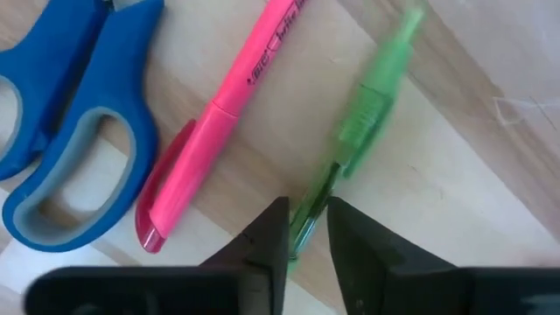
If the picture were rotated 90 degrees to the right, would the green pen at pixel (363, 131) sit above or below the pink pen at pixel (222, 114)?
Below.
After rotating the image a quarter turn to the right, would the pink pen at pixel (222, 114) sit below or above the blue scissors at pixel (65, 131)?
Below.
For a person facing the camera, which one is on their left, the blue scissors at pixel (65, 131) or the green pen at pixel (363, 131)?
The green pen.
